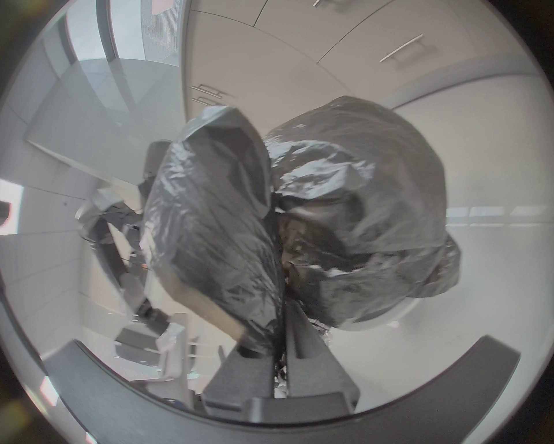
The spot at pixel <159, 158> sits 48.8 cm from the camera.
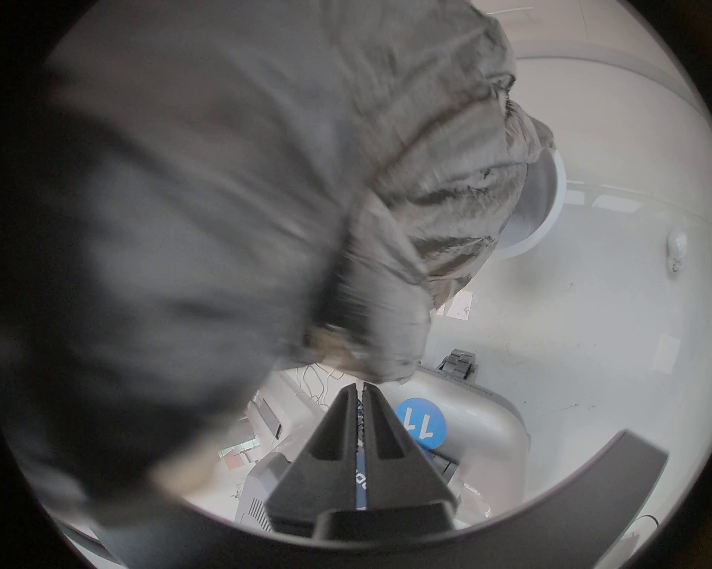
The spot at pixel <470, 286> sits 46.1 cm from the camera.
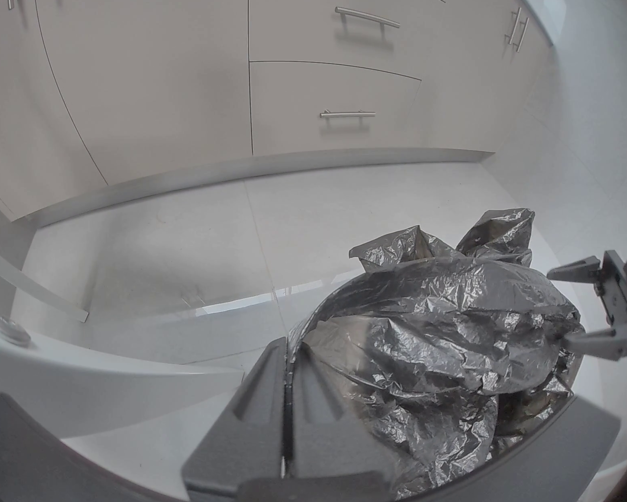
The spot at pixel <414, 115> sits 52.5 cm from the camera.
